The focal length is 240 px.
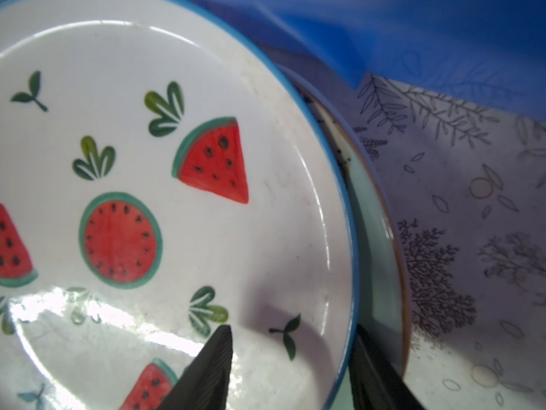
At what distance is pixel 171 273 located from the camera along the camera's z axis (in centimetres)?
11.2

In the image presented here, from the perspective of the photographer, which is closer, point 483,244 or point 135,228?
point 483,244

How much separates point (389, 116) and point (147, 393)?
0.533ft

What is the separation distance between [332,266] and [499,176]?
0.226 feet

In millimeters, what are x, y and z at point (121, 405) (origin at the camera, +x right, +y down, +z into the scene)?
(-73, 91, 122)

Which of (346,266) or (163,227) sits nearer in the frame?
(346,266)

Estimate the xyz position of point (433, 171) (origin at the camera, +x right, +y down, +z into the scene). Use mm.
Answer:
(66, -13, 93)

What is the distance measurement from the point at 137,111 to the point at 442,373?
169 millimetres

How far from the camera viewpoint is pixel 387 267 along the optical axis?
0.261 feet

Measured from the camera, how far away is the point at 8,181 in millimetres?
121

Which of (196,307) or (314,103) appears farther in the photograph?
(196,307)

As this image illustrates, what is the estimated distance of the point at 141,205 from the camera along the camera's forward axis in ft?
0.365

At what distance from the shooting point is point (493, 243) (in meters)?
0.086

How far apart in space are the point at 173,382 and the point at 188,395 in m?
0.065

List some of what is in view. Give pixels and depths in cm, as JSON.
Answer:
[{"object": "plate", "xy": [137, 180], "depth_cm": 11.0}]

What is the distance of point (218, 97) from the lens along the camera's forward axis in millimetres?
95

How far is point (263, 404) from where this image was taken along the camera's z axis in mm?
106

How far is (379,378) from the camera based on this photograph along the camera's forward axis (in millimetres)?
65
